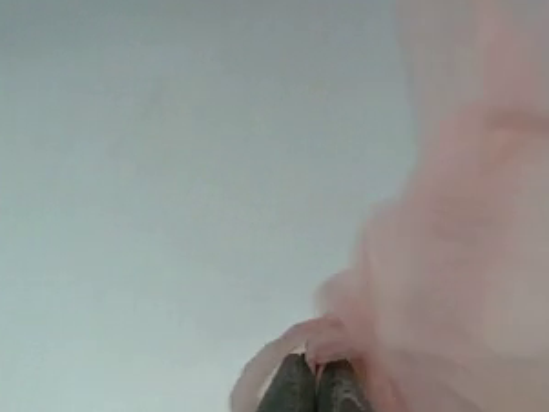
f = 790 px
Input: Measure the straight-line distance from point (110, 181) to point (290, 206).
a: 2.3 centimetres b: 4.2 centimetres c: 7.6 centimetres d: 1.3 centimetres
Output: c: 7.6 centimetres
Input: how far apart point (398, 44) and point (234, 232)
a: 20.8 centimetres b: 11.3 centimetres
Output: b: 11.3 centimetres
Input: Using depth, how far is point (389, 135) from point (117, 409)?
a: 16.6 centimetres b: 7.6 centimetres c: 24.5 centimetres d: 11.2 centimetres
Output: a: 16.6 centimetres
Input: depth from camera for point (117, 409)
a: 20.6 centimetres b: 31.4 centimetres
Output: b: 31.4 centimetres
